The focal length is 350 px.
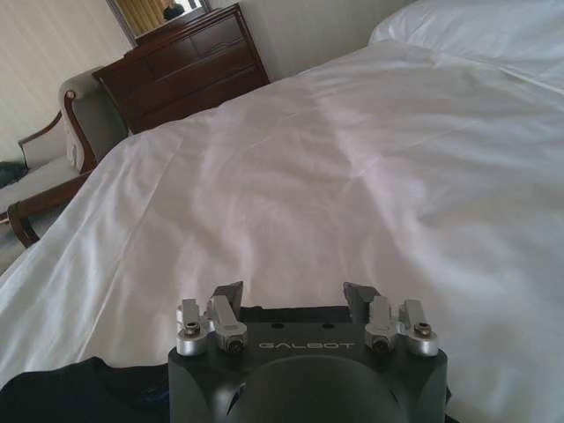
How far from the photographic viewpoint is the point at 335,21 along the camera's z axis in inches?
111.58

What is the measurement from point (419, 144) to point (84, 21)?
318.1cm

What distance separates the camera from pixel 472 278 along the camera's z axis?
0.959 ft

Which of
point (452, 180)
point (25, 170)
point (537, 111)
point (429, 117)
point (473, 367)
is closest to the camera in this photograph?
point (473, 367)

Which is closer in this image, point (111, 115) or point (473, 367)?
point (473, 367)

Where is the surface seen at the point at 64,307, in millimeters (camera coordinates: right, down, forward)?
(-314, 139, 503)

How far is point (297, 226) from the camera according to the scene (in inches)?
17.49

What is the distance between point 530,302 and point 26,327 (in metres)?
0.624

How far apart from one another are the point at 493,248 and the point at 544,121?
0.764ft

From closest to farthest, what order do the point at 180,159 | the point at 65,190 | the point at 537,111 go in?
1. the point at 537,111
2. the point at 180,159
3. the point at 65,190

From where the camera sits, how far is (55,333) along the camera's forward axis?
0.460m

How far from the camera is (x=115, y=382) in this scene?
0.331m

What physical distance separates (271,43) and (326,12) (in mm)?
504

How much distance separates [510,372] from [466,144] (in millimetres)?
301

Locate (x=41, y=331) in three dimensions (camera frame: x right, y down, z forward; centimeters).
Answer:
(-33.2, 16.6, 48.0)

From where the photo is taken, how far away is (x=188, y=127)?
3.537ft

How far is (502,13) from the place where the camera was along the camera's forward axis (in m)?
0.629

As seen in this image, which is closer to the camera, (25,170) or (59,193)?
(59,193)

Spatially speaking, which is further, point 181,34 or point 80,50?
point 80,50

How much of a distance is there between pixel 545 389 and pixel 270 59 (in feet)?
10.195

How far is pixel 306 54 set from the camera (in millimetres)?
2955

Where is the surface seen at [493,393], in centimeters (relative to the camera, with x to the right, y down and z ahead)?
(14.2, 11.9, 22.6)

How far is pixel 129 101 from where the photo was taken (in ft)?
8.500
